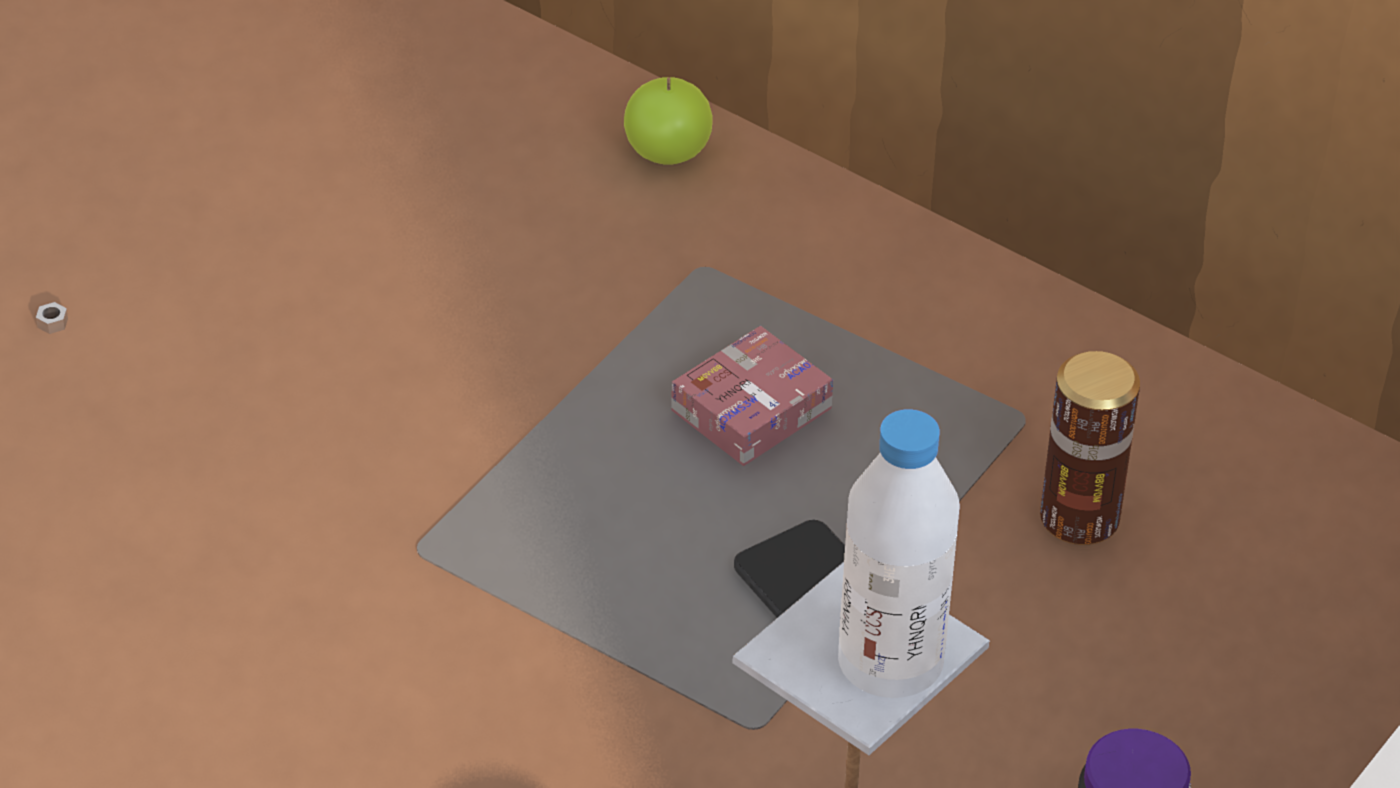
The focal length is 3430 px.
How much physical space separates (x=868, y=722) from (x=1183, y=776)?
0.850 feet

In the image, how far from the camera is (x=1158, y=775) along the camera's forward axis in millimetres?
2004

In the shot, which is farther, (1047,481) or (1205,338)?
(1205,338)

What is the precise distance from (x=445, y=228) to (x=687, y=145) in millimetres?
187

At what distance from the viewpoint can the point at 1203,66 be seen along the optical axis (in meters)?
2.490

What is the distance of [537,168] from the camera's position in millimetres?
2531

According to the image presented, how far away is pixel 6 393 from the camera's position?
7.722 feet

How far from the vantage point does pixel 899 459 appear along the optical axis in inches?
68.57

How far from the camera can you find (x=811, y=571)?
223.4 centimetres

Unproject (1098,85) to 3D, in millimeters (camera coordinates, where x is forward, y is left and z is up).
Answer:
(2567, -298, 231)

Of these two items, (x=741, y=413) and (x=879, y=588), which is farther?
(x=741, y=413)

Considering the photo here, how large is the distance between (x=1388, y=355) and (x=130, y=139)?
945mm

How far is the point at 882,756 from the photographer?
213.7 cm

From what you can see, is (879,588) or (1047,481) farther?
(1047,481)

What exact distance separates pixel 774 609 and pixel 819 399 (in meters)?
0.185

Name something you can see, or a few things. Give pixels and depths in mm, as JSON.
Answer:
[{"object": "can", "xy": [1089, 447], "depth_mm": 2199}, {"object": "nut", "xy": [51, 313], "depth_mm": 2405}]

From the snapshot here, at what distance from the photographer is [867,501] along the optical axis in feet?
5.796

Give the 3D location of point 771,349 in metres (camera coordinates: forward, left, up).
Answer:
(2.352, -0.049, 0.030)
